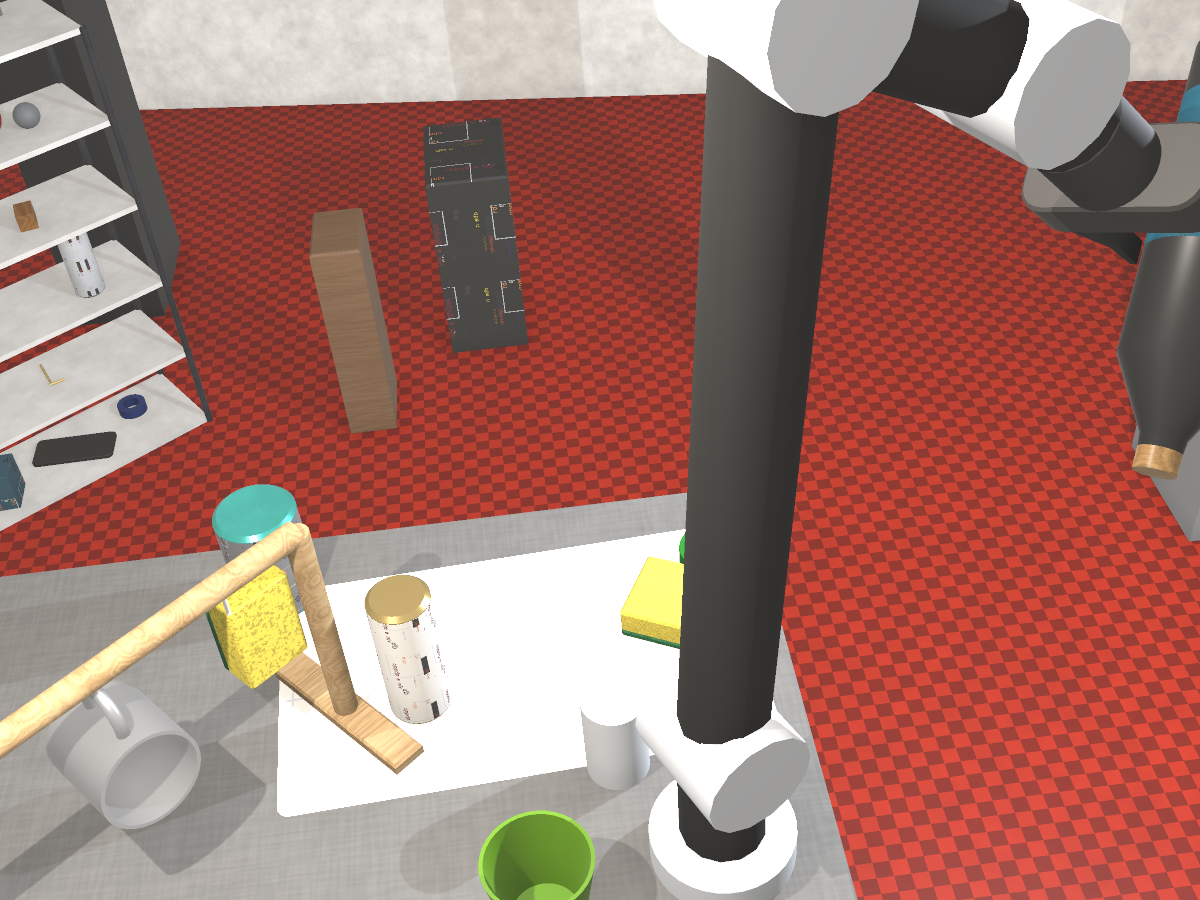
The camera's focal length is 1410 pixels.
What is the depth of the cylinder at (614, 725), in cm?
117.9
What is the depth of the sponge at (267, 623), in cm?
108.1
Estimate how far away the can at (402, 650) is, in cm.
112.4
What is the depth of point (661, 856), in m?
1.04
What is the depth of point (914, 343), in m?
2.82
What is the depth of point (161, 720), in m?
1.00
